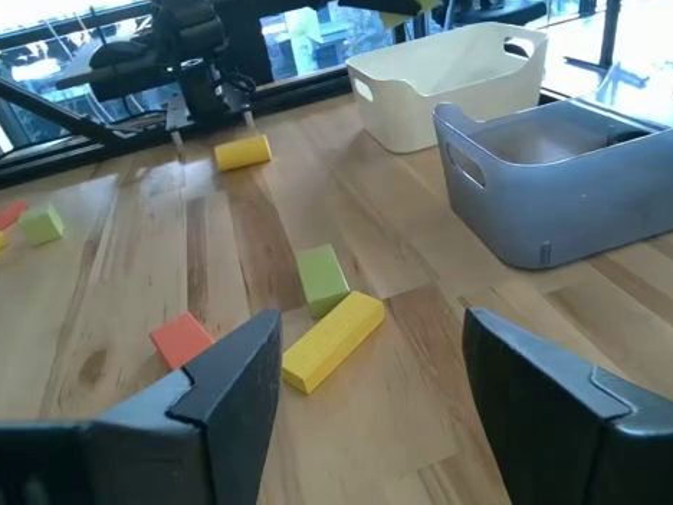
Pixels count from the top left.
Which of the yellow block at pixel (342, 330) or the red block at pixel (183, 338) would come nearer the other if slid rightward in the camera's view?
the red block
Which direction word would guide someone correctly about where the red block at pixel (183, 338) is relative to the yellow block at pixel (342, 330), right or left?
left
